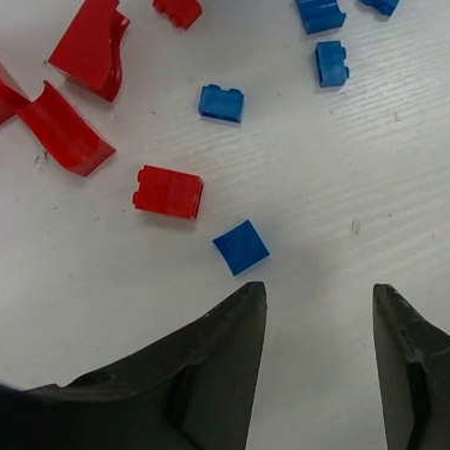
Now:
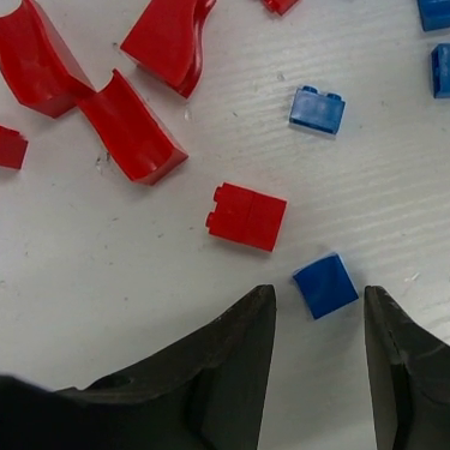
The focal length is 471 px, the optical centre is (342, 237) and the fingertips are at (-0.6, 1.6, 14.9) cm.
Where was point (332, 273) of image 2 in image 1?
[246, 236]
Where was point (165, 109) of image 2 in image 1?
[92, 112]
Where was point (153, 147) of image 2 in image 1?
[83, 142]
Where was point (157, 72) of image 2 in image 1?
[82, 80]
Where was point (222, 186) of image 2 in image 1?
[144, 168]
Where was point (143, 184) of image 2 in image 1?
[77, 174]
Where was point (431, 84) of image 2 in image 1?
[316, 76]
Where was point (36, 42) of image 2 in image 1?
out of view
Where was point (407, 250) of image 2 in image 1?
[311, 214]
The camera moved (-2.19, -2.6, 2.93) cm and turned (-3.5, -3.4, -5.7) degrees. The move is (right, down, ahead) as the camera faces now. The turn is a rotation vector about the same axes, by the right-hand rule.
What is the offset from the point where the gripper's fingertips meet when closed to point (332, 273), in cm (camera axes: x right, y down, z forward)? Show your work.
Match in image 1: (246, 236)
Lens distortion: small
Without the rotation = (246, 236) rotated by (3.5, 3.4, 5.7) degrees = (277, 199)
Disparity in y = 199 - 273 = -74 px
Pixels from centre = 199 - 237 = -38 px
Depth = (focal length · move down - pixels from centre · move ahead) / disparity = (471 · (-2.6) - (-38) · 2.93) / (-74) = (-1224.6 - (-111.34)) / (-74) = -1113.26 / (-74) = 15.0 cm
Right of the camera = (x - centre x) · depth / focal length = (332 - 342) · 15.0 / 471 = -0.3 cm
Down from the camera = (y - centre y) · depth / focal length = (273 - 237) · 15.0 / 471 = 1.1 cm
From the fingertips = (right, down, depth) - fingertips = (-0.3, 1.1, 15.0) - (-0.6, 1.6, 14.9) = (0.3, -0.5, 0.1) cm
Is that point where the fingertips would close? yes
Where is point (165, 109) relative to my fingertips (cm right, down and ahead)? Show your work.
Match in image 1: (92, 112)
Lens distortion: small
Without the rotation = (92, 112) rotated by (3.5, 3.4, 5.7) degrees = (137, 62)
Disparity in y = 62 - 109 = -47 px
Pixels from centre = 62 - 237 = -175 px
Depth = (focal length · move down - pixels from centre · move ahead) / disparity = (471 · (-2.6) - (-175) · 2.93) / (-47) = (-1224.6 - (-512.75)) / (-47) = -711.85 / (-47) = 15.1 cm
Right of the camera = (x - centre x) · depth / focal length = (165 - 342) · 15.1 / 471 = -5.7 cm
Down from the camera = (y - centre y) · depth / focal length = (109 - 237) · 15.1 / 471 = -4.1 cm
From the fingertips = (right, down, depth) - fingertips = (-5.7, -4.1, 15.1) - (-0.6, 1.6, 14.9) = (-5.1, -5.7, 0.2) cm
Is that point where the fingertips would close? no
